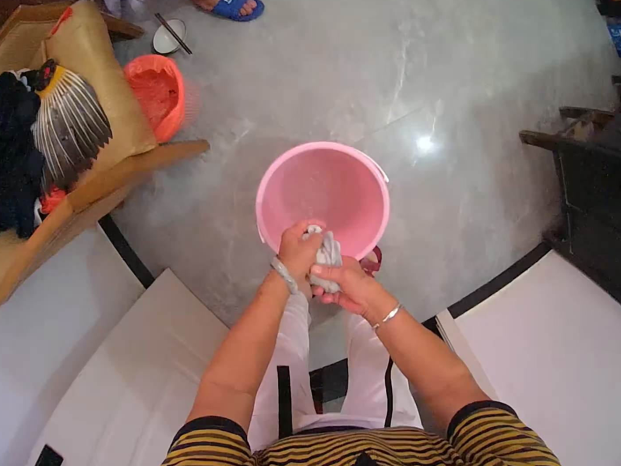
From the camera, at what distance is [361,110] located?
0.78 meters

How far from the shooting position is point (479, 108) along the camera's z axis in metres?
0.75

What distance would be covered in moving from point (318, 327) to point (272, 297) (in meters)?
0.84

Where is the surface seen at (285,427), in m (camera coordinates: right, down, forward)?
(-0.045, 0.330, 0.374)

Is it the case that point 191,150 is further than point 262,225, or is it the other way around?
point 191,150

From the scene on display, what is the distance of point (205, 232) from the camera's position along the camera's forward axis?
0.91m

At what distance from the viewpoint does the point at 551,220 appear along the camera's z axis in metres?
0.81

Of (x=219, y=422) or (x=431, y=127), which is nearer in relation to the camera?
(x=219, y=422)

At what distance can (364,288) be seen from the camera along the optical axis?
40.4cm

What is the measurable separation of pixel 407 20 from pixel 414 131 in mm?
388

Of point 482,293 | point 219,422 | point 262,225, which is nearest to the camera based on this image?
point 219,422

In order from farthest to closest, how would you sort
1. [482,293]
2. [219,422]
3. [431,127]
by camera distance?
[482,293] > [431,127] > [219,422]

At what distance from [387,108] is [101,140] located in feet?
2.56

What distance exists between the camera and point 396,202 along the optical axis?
0.89 m

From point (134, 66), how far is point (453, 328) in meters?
1.34

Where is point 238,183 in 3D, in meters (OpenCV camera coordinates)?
(-0.238, -0.164, 0.871)

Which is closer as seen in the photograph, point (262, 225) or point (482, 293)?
point (262, 225)

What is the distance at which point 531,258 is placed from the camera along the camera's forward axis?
2.940 feet

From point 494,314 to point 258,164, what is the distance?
0.99 meters

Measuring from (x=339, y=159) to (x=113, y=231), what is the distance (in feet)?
2.96

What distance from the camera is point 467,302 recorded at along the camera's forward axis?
3.243ft

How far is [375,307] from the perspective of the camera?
1.306 ft

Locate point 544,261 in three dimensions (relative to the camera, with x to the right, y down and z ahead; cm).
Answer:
(98.8, 12.8, 82.9)
